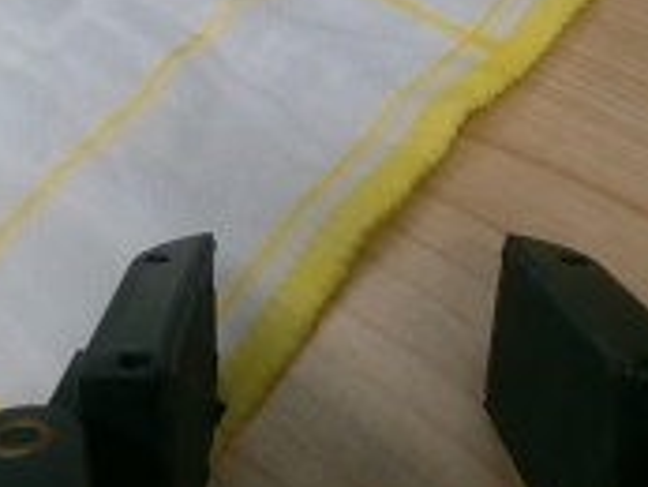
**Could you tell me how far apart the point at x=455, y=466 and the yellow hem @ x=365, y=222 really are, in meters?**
I'd say 0.038 m.

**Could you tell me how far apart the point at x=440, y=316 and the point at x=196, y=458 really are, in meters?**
I'd say 0.047 m.

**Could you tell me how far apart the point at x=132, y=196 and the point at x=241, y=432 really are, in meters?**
I'd say 0.042 m.

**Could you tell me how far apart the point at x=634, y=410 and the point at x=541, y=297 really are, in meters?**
I'd say 0.016 m.

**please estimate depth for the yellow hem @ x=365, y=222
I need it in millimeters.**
The depth is 122 mm.

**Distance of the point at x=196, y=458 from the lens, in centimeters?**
8.3 cm from the camera.

